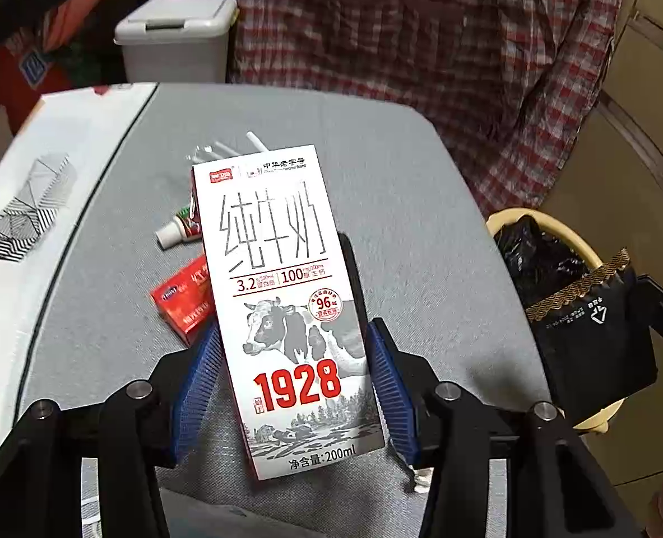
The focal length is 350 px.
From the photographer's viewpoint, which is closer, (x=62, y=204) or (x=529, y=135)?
(x=62, y=204)

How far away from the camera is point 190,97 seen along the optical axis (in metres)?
0.326

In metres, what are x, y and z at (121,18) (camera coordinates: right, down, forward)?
(-0.432, -0.524, 0.482)

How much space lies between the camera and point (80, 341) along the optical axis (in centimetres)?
16.9

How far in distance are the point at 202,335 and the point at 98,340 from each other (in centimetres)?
12.5

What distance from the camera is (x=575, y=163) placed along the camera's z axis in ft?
1.595

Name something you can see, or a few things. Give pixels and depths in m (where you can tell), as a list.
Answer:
- small red box (183, 304): 0.177 m
- milk carton (290, 315): 0.113 m
- grey table (407, 209): 0.298 m
- packet (592, 349)
- small tube (180, 228): 0.218 m

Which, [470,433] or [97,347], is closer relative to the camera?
[470,433]

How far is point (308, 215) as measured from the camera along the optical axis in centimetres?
12.0

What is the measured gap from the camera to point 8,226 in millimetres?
185

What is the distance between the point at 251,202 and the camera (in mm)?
117

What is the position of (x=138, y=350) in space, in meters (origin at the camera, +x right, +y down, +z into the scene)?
(-0.113, 0.051, 0.179)

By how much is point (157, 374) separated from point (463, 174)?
32.04 inches

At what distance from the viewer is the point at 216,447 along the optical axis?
16.3 cm

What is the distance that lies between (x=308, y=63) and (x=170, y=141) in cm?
57.5

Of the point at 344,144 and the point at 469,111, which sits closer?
the point at 344,144

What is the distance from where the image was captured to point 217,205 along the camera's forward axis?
11.5cm

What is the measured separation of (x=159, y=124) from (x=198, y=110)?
46mm
